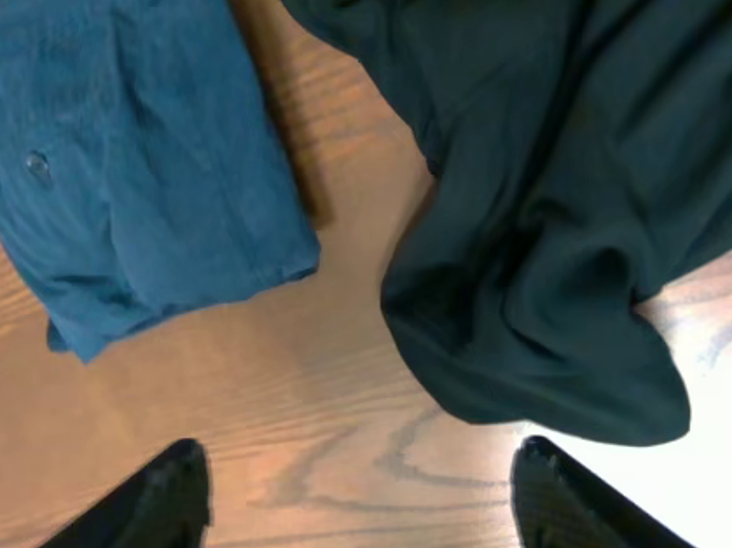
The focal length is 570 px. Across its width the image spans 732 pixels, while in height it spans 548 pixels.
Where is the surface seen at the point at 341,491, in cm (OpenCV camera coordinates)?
(-1.9, 16.6, 43.7)

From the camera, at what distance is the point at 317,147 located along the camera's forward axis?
1.292 feet

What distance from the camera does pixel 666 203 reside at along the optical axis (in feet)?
1.029

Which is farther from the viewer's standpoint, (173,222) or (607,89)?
(173,222)

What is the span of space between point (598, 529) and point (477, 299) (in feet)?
0.847

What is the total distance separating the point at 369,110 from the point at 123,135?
0.508ft

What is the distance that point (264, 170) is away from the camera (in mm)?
337

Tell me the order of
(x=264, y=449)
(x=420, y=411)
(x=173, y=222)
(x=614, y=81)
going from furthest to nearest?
(x=264, y=449)
(x=420, y=411)
(x=173, y=222)
(x=614, y=81)

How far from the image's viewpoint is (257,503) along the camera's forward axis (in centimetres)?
46.4

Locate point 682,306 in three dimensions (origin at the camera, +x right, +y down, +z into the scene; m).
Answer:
(0.188, 0.019, 0.338)

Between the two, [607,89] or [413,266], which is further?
[413,266]

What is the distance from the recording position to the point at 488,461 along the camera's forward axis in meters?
0.394

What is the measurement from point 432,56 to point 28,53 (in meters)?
0.256

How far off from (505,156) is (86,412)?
1.391ft

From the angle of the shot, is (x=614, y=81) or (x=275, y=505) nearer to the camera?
(x=614, y=81)

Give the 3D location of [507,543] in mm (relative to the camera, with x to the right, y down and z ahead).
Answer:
(99, 190, 401)

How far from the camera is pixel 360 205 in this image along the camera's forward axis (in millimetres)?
391

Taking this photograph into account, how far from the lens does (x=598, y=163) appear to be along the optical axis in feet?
0.996

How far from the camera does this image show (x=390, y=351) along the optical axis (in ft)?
1.324

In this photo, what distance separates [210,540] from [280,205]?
318mm

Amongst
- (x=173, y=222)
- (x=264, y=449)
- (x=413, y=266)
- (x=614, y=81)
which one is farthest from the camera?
(x=264, y=449)

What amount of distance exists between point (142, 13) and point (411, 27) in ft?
0.522

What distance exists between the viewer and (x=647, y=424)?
0.303m
